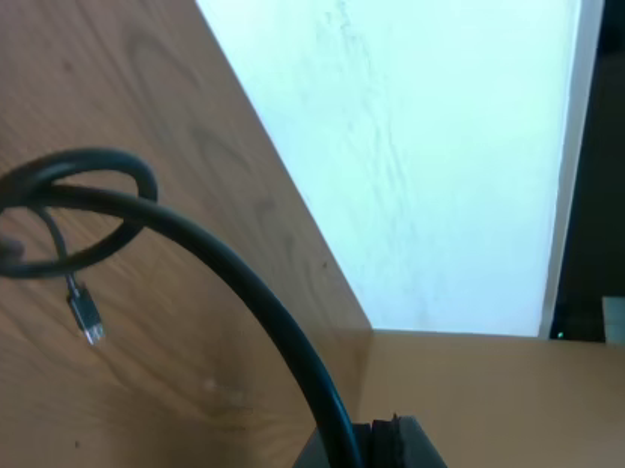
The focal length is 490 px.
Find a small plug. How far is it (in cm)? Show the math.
Position in the image: (82, 301)
Edge pixels: (75, 288), (97, 341)
Apparent size = √((97 − 75)² + (341 − 288)²) = 57 px
Real size ≈ 4.4 cm
Distance = focal length × real size / apparent size = 490 × 4.4 / 57 = 37.8 cm
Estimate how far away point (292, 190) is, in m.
0.69
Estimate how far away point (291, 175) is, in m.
0.68
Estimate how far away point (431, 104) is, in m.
0.55
